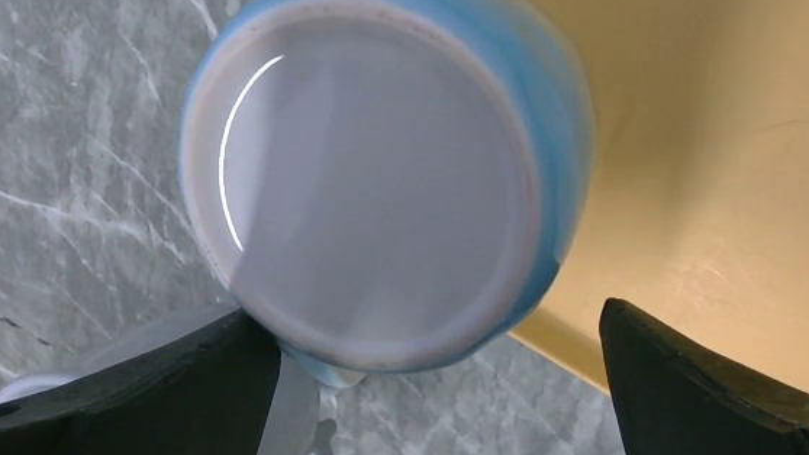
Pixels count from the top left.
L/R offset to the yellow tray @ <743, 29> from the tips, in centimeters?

Right: 8.3 cm.

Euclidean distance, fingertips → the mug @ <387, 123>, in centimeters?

6.5 cm.

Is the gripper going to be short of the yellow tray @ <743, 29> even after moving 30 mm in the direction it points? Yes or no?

Yes.

